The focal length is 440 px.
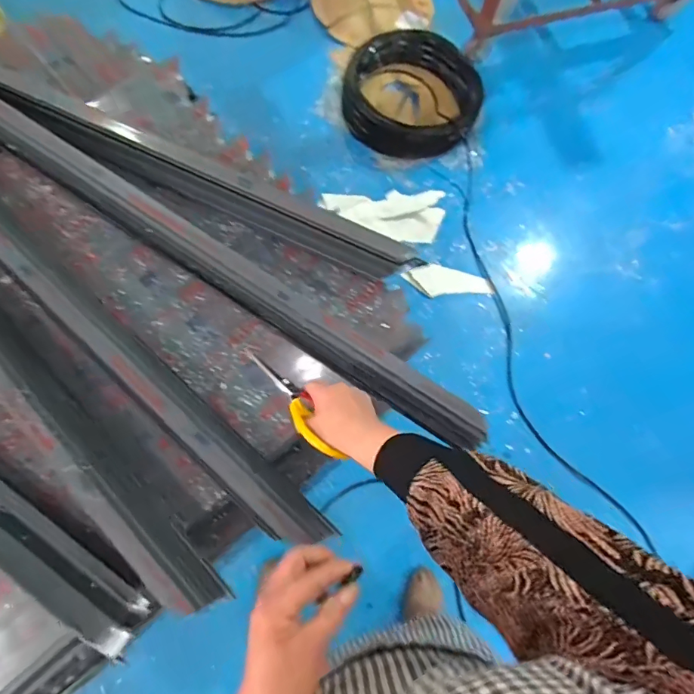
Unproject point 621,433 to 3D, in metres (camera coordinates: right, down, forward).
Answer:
(0.853, 0.270, 1.379)

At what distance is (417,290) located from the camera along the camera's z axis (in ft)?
4.45

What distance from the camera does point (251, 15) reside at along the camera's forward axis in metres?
1.67

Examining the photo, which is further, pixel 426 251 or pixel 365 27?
pixel 365 27

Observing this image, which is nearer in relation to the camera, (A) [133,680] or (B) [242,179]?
(B) [242,179]

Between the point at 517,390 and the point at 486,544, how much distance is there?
42.61 inches

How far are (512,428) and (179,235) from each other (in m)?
1.01

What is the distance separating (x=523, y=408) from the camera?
1.38 m

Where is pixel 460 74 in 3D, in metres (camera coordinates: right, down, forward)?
(0.393, -0.947, 1.541)

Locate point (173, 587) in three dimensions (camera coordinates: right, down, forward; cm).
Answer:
(-20.4, 28.2, 51.2)

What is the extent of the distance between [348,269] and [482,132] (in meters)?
1.12

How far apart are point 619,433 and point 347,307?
113.1 centimetres

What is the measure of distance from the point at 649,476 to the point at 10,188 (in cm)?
172.0

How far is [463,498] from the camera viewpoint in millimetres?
376

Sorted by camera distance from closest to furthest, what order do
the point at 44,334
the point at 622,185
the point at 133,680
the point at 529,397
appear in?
the point at 44,334 → the point at 133,680 → the point at 529,397 → the point at 622,185

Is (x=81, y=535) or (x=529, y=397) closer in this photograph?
(x=81, y=535)

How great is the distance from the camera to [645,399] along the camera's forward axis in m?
1.41

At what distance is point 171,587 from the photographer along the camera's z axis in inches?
20.13

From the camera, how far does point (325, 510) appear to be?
1.13 meters

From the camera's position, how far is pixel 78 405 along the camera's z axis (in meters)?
0.63

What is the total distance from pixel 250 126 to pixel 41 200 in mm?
1034

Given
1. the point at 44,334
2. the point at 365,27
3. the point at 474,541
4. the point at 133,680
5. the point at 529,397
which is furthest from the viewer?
the point at 365,27

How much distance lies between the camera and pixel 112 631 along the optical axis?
0.53 meters
